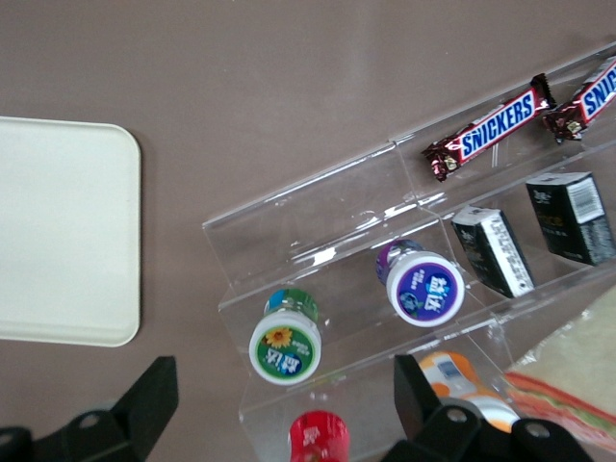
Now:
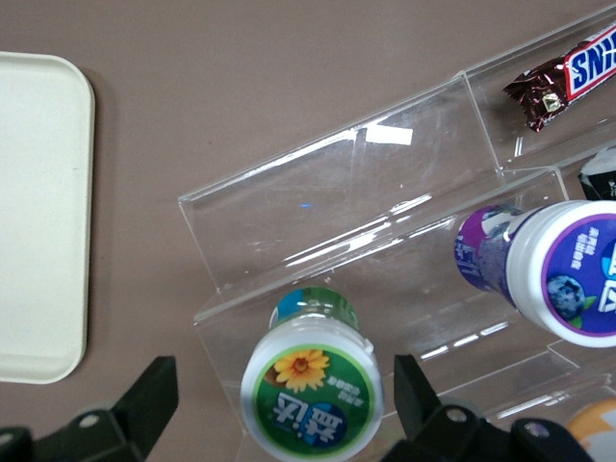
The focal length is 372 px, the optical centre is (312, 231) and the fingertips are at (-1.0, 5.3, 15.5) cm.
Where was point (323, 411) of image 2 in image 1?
[290, 357]
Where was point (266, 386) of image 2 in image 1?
[261, 345]
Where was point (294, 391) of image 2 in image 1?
[275, 347]
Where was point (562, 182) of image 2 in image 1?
[443, 225]
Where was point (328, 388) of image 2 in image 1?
[292, 346]
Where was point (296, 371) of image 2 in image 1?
[276, 338]
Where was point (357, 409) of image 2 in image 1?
[306, 356]
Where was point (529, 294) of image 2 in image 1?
[392, 300]
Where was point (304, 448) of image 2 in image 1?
[281, 375]
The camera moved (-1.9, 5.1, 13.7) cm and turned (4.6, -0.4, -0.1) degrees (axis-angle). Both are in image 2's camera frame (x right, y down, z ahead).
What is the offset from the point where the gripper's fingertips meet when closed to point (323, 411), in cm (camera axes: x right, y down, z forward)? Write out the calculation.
Same point in image 1: (290, 357)
Lens distortion: small
Without the rotation = (290, 357) rotated by (-4.6, 0.4, 0.1) degrees = (292, 391)
Shift in x = 292 - 323 = -31 px
Pixels from centre = 292 - 312 = -20 px
Depth = (focal length × move right - pixels from centre × move ahead) / shift = (372 × (-1.9) - (-20) × 13.7) / (-31) = (-706.8 - (-274)) / (-31) = -432.8 / (-31) = 14.0 cm
Right of the camera = (x - centre x) × depth / focal length = (323 - 312) × 14.0 / 372 = 0.4 cm
Down from the camera = (y - centre y) × depth / focal length = (411 - 231) × 14.0 / 372 = 6.8 cm
Offset = (right, down, depth) - fingertips = (0.4, 6.8, 14.0) - (-1.0, 5.3, 15.5) = (1.4, 1.5, -1.5) cm
Between the fingers? maybe
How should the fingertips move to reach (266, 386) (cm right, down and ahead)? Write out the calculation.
Same point in image 1: (261, 345)
Lens distortion: small
Without the rotation = (261, 345) rotated by (-4.6, 0.4, 0.1) degrees = (262, 378)
Shift in y = 378 - 386 = -8 px, too small to triangulate
Depth ≈ 13.9 cm
Right of the camera = (x - centre x) × depth / focal length = (266 - 312) × 13.9 / 372 = -1.7 cm
Down from the camera = (y - centre y) × depth / focal length = (386 - 231) × 13.9 / 372 = 5.8 cm
Offset = (right, down, depth) - fingertips = (-1.7, 5.8, 13.9) - (-1.0, 5.3, 15.5) = (-0.7, 0.5, -1.6) cm
Between the fingers? yes
